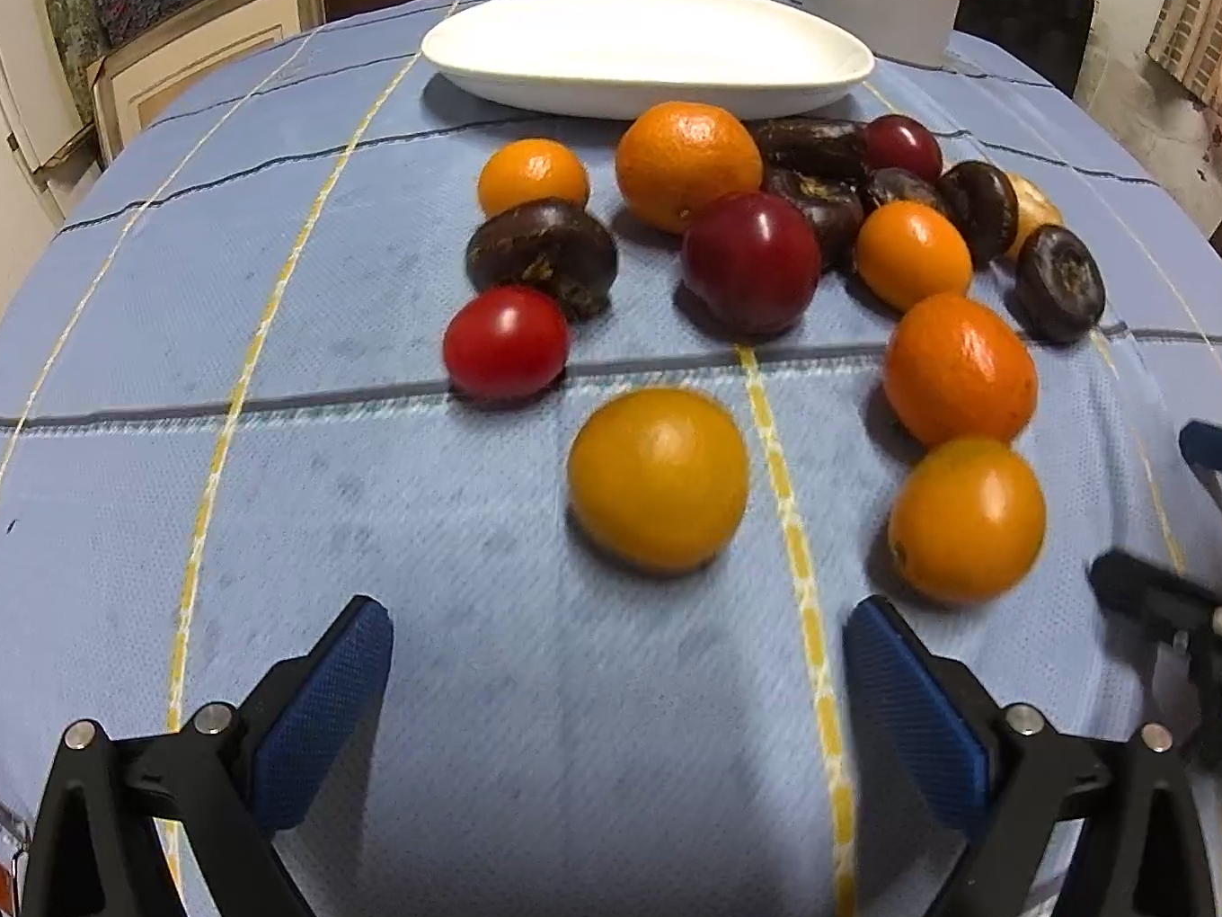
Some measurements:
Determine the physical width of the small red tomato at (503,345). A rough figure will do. Approximately 3 cm.
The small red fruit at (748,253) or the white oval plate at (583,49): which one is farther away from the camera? The white oval plate, it's more distant.
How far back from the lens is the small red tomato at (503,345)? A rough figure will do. 13 cm.
